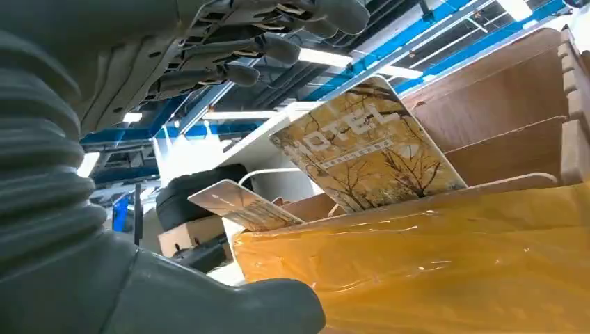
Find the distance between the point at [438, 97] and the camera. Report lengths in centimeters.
21.3
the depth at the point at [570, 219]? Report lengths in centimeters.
7.3
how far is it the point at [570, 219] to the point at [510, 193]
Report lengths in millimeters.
14
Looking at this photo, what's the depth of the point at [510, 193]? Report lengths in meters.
0.082
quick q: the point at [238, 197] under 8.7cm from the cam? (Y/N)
N.
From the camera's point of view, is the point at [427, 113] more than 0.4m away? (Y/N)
N.
